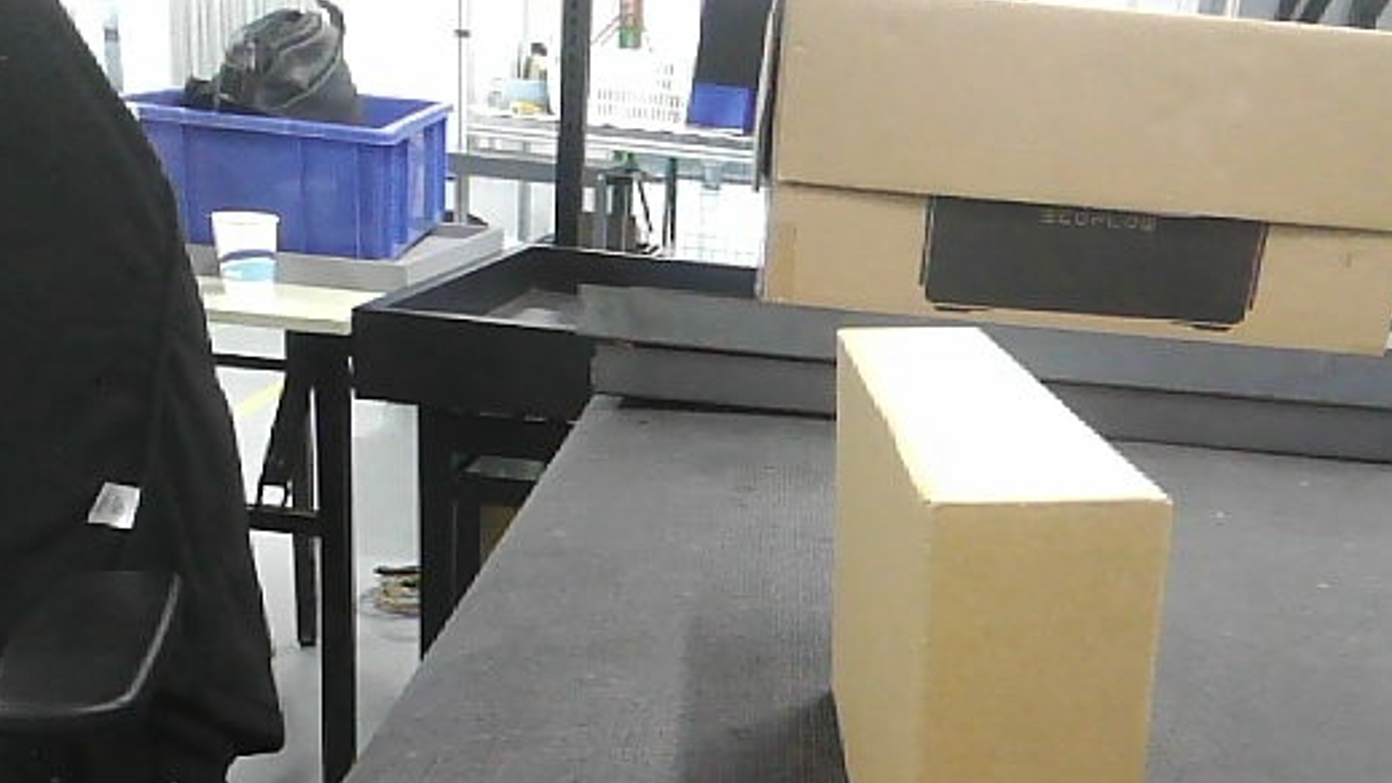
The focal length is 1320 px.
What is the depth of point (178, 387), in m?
1.017
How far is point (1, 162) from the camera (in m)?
0.926
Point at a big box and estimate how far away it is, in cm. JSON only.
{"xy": [1103, 146], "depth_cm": 94.1}
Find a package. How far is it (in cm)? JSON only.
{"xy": [996, 669], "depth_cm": 29.5}
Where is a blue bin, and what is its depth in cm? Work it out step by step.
Location: (301, 172)
Endpoints: (285, 250), (290, 119)
Size in the image = sqrt((290 - 285)^2 + (250 - 119)^2) = 131 px
Physical size ≈ 15.4 cm
Depth = focal length * physical size / size in the image = 1320 * 15.4 / 131 = 155.2 cm
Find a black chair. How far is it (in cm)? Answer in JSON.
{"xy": [65, 596], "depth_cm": 86.5}
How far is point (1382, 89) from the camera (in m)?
0.933
